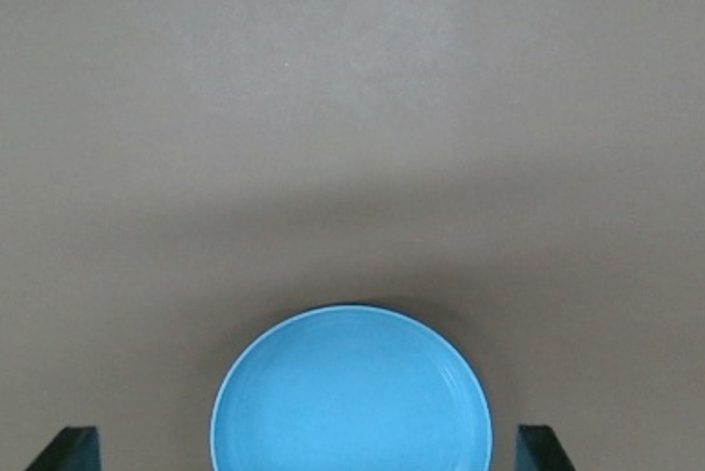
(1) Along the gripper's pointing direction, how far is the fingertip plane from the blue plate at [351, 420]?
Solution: 13.4 inches
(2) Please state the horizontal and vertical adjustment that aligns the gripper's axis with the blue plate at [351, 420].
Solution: right by 0.3 inches and down by 5.8 inches
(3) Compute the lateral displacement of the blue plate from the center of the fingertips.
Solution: right by 0.3 inches
